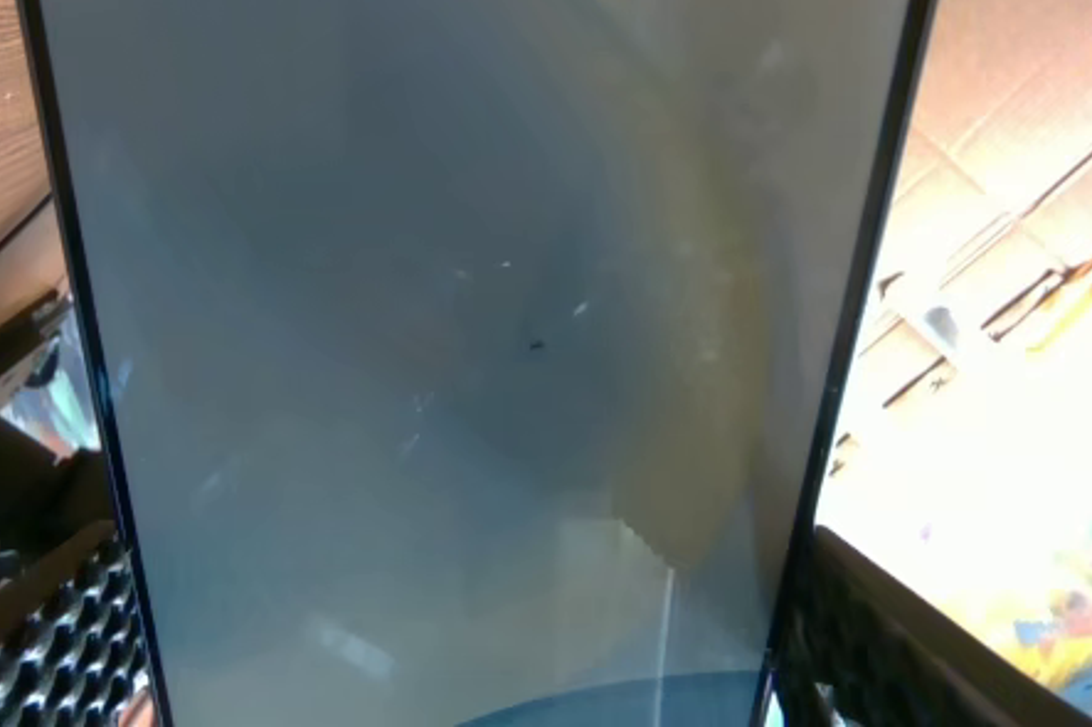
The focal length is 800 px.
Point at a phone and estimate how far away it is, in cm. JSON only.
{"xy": [474, 87], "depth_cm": 6.9}
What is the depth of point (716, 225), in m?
0.07
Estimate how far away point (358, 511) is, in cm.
8.5
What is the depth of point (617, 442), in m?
0.08
